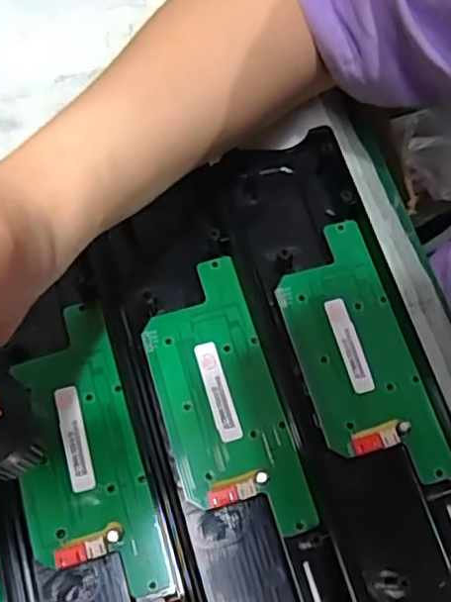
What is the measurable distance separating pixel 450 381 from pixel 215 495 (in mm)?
132

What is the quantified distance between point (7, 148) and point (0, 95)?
31mm

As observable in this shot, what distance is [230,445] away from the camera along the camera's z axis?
0.287 metres

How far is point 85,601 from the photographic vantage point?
0.270m

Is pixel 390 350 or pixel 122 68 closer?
pixel 122 68

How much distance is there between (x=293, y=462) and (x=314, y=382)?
40 mm

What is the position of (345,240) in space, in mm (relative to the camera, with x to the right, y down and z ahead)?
(63, -32, 328)

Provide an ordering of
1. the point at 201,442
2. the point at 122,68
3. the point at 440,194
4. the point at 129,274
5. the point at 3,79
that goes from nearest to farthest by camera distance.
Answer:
the point at 122,68
the point at 201,442
the point at 129,274
the point at 3,79
the point at 440,194

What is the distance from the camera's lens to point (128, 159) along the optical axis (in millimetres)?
226

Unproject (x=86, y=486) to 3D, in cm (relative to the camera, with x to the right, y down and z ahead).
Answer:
(-6.2, 8.3, 28.1)

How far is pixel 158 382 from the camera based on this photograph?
0.302 metres

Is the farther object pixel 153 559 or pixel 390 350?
pixel 390 350

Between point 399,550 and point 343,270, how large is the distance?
5.37 inches

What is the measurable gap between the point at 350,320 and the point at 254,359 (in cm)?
5.2

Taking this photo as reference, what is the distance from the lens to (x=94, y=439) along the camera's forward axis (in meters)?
0.291

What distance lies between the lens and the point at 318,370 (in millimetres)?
299

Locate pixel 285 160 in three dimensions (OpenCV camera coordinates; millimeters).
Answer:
(34, -77, 353)

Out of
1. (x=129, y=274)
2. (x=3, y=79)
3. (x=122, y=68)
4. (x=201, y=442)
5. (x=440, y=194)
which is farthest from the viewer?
(x=440, y=194)

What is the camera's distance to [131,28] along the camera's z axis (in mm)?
394

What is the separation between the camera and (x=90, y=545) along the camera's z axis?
0.872 ft

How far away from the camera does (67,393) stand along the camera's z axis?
0.297m

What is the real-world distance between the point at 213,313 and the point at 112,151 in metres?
0.113

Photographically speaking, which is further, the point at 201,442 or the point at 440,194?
the point at 440,194
